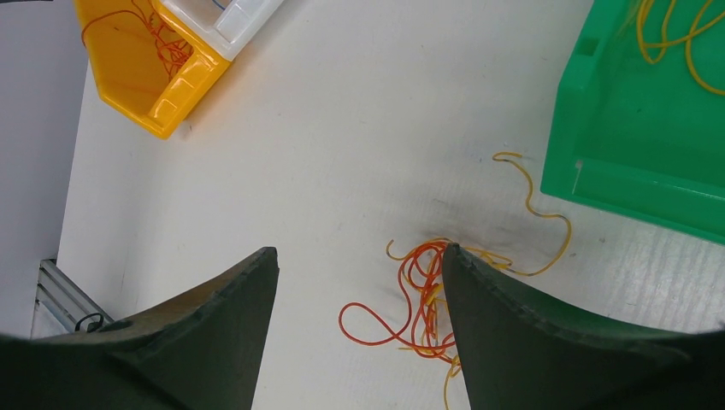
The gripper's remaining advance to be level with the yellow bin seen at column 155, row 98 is 25.1 centimetres.
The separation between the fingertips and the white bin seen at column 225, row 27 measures 26.9 centimetres.
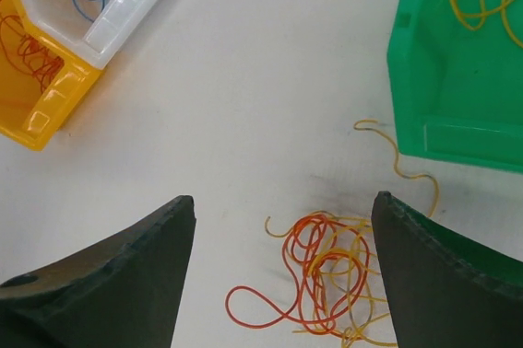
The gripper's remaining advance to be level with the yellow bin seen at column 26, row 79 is 25.8 centimetres.
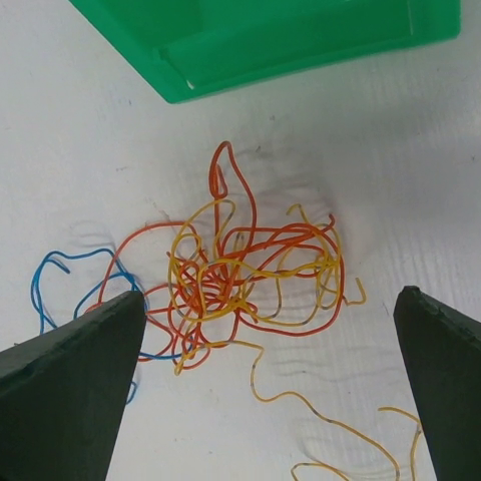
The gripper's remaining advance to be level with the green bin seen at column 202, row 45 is 8.1 centimetres.
